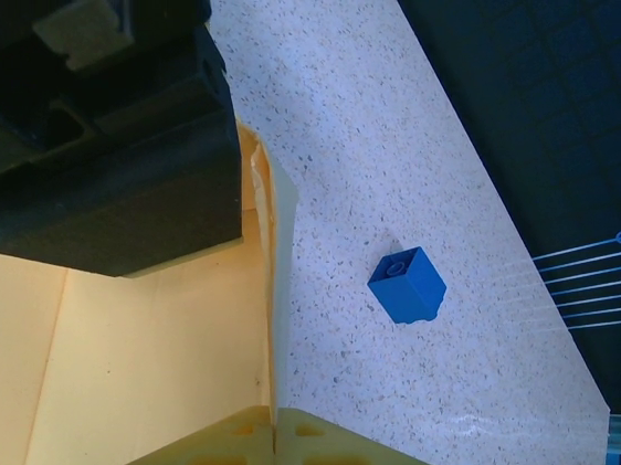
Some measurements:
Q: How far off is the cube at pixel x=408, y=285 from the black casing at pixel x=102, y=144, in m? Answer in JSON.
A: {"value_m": 0.238}
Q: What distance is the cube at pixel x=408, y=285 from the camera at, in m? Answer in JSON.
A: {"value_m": 0.279}
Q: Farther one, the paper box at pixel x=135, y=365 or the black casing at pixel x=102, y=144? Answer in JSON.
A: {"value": "paper box"}
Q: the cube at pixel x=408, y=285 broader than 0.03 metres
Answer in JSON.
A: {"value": true}
